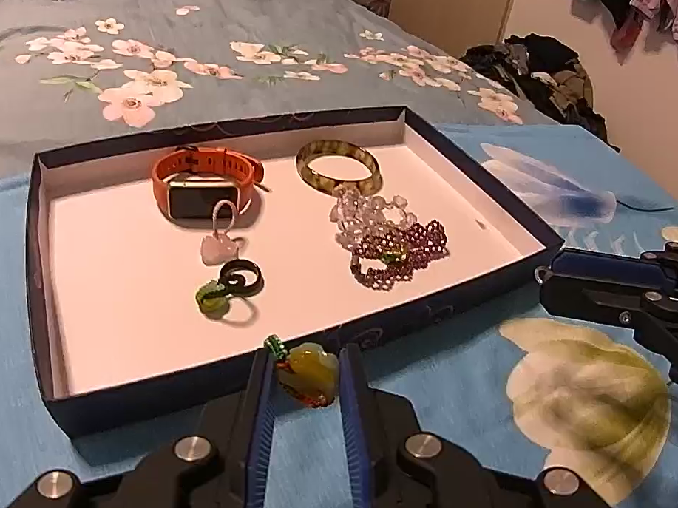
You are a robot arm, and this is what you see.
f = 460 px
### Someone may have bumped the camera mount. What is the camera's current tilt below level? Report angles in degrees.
around 41 degrees

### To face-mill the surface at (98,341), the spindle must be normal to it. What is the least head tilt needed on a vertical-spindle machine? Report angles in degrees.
around 0 degrees

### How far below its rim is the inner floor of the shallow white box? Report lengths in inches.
around 1 inch

